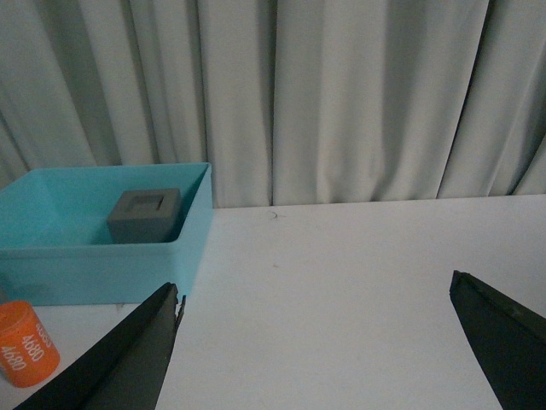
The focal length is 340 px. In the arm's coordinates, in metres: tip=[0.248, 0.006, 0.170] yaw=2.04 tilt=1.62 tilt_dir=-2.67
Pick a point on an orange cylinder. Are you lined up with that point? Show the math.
Orange cylinder: pixel (23, 344)
Where the gripper would land if lowered vertically: below the image
Offset right in the image ≈ -0.262 m
Offset up in the image ≈ 0.153 m
Image right, in the arm's axes = (cos(yaw), sin(yaw)) = (cos(2.04), sin(2.04)) = (-0.452, 0.892)
Image up, in the arm's axes = (-sin(yaw), cos(yaw)) = (-0.892, -0.452)
Move = offset right · image right + offset up · image up = -0.262 · (-0.452, 0.892) + 0.153 · (-0.892, -0.452) = (-0.018, -0.303) m
Goal = tip + move = (0.248, 0.006) + (-0.018, -0.303) = (0.230, -0.297) m
Distance to move = √((-0.018)² + (-0.303)²) = 0.304 m
Lined up (within 0.02 m)? 0.304 ≥ 0.02, so no
